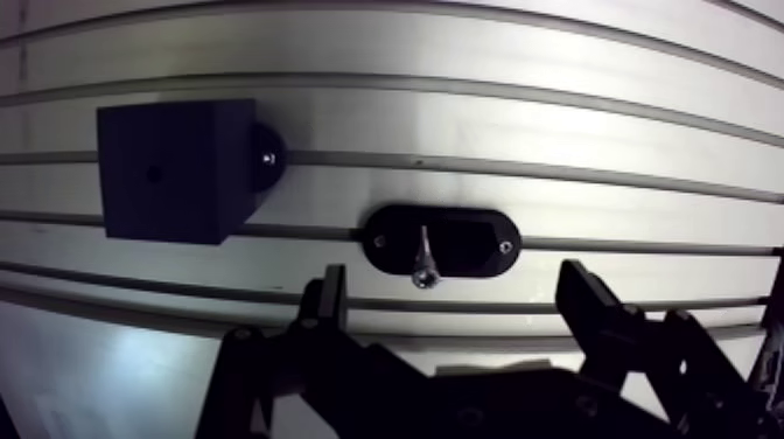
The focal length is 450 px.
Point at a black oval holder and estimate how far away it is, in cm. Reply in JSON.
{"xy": [440, 239], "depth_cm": 28.2}
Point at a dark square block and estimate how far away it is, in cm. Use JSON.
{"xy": [175, 169], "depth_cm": 21.3}
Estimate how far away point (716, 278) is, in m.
0.299
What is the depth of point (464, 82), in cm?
27.0
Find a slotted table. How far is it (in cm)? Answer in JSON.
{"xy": [606, 127], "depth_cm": 26.9}
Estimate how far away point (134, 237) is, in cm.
22.4
